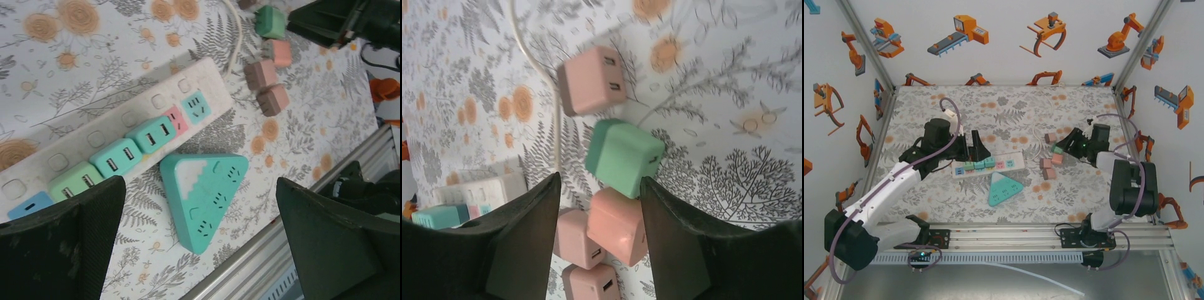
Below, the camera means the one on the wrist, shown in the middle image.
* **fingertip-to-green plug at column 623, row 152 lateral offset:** Right: 0.014 meters
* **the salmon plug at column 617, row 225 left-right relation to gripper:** Right
